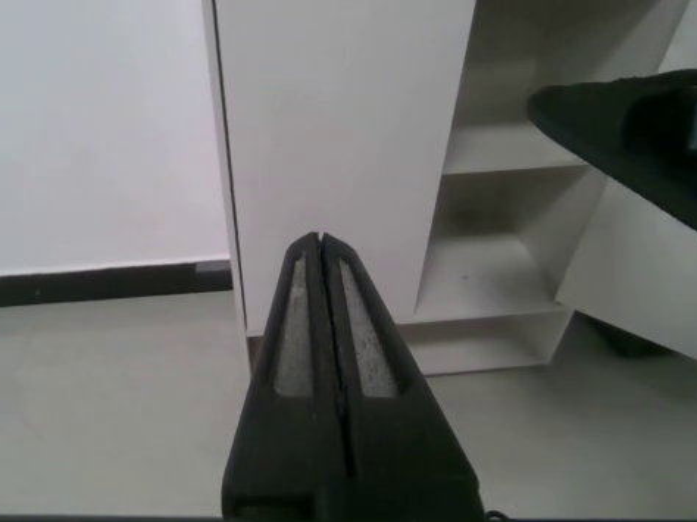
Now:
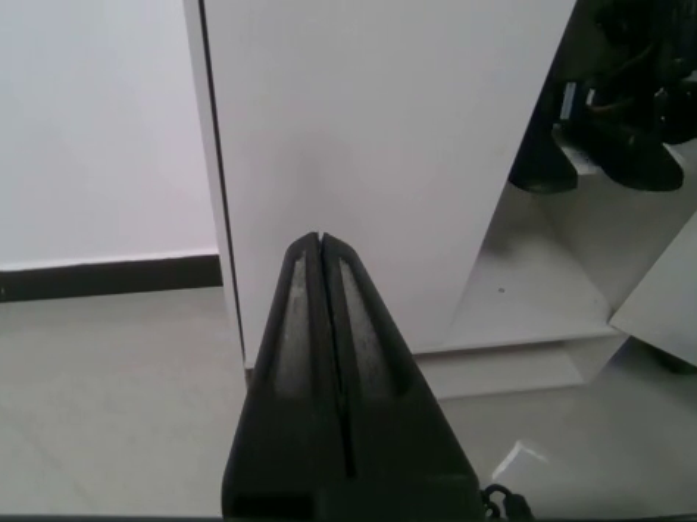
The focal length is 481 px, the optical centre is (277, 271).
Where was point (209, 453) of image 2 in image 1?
[217, 419]
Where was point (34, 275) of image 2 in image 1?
[67, 277]
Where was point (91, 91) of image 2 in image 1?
[126, 119]
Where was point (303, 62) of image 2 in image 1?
[287, 74]
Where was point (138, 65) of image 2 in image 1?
[164, 98]
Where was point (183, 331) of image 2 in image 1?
[193, 324]
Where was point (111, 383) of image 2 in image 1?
[131, 365]
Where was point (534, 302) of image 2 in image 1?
[490, 285]
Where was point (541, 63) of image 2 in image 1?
[453, 74]
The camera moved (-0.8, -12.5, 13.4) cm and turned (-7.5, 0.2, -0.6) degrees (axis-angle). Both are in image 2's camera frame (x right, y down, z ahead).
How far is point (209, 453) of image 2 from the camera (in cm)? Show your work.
Same point in image 1: (217, 419)
Lens distortion: small
Without the rotation = (217, 419) rotated by (7.5, -0.2, 0.6) degrees = (216, 352)
Parallax in y = 352 - 453 = -101 px
Pixels from centre = 352 - 271 = 81 px
Depth = (focal length * move down - pixels from centre * move ahead) / parallax = (481 * (-12.5) - 81 * 13.4) / (-101) = (-6012.5 - 1085.4) / (-101) = -7097.9 / (-101) = 70.3 cm
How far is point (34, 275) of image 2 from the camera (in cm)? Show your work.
Same point in image 1: (67, 277)
Lens distortion: small
Without the rotation = (67, 277) rotated by (7.5, -0.2, 0.6) degrees = (64, 211)
Parallax in y = 211 - 275 = -64 px
Pixels from centre = 211 - 271 = -60 px
Depth = (focal length * move down - pixels from centre * move ahead) / parallax = (481 * (-12.5) - (-60) * 13.4) / (-64) = (-6012.5 - (-804)) / (-64) = -5208.5 / (-64) = 81.4 cm
